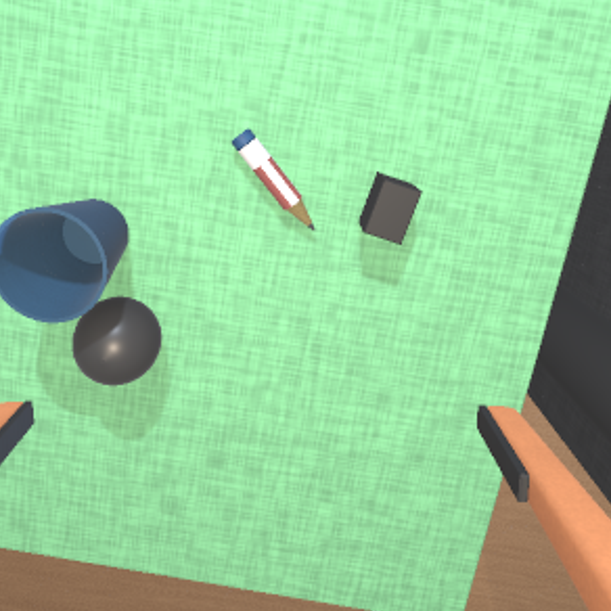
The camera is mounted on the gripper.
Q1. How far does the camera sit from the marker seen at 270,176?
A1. 388 mm.

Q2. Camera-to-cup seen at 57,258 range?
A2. 408 mm.

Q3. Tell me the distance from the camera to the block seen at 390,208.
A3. 382 mm.

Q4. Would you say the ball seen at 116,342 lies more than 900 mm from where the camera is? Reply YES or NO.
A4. NO.

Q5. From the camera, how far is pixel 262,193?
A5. 411 mm.

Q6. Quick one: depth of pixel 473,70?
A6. 377 mm.

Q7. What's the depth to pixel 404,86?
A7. 381 mm.

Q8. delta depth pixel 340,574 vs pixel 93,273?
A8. 139 mm.

